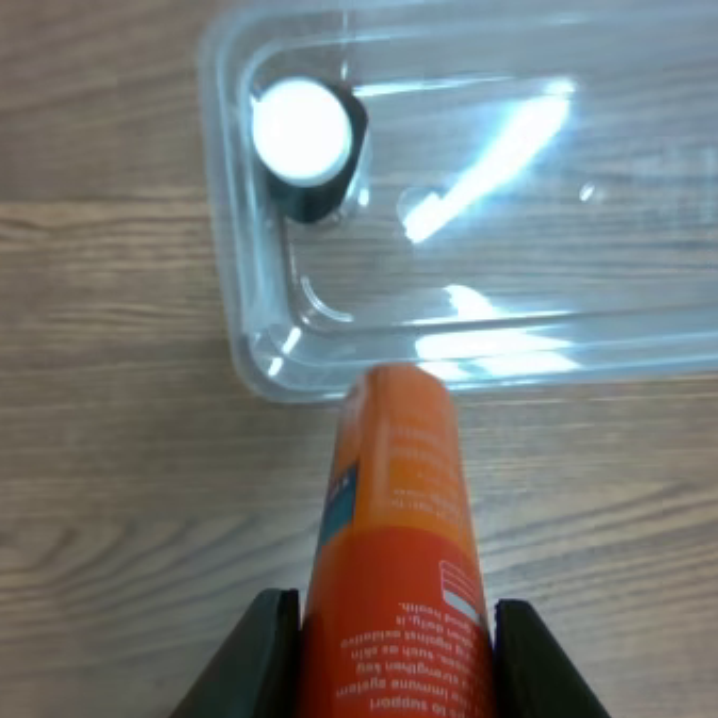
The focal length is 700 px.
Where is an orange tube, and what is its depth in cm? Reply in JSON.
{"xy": [397, 684], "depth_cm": 7.4}
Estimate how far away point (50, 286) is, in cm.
32.8
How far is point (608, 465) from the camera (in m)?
0.36
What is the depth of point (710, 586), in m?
0.38
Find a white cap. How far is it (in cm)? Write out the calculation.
Pixel: (301, 124)
Opposite edges: (262, 93), (339, 170)
Size in pixels = sqrt((339 - 262)^2 + (170 - 93)^2) = 109 px
True size: about 3.2 cm
Depth = focal length * true size / size in pixels = 700 * 3.2 / 109 = 20.6 cm
